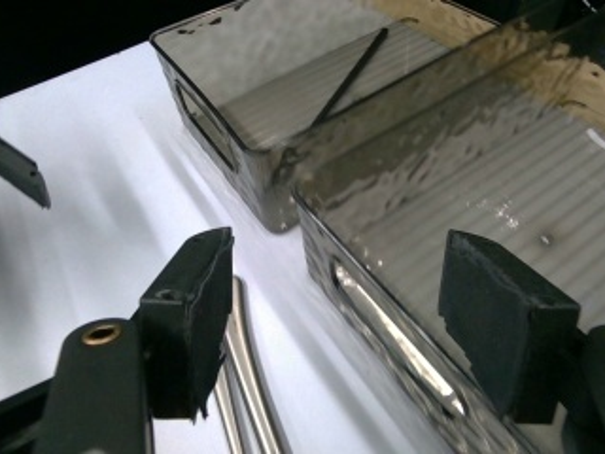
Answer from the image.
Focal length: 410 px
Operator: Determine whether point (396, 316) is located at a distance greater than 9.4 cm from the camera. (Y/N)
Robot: Y
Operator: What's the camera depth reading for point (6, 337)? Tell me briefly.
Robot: The distance between the lens and point (6, 337) is 25.0 cm.
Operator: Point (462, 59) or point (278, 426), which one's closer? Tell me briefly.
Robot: Between point (278, 426) and point (462, 59), the one that comes first in depth is point (278, 426).
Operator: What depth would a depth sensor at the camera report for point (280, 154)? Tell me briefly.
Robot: Along the camera's viewing axis, point (280, 154) is 21.6 cm out.
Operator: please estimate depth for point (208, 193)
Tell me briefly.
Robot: The range from the camera to point (208, 193) is 30.2 cm.
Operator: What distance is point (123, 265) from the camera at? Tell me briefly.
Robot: The range from the camera to point (123, 265) is 27.3 cm.
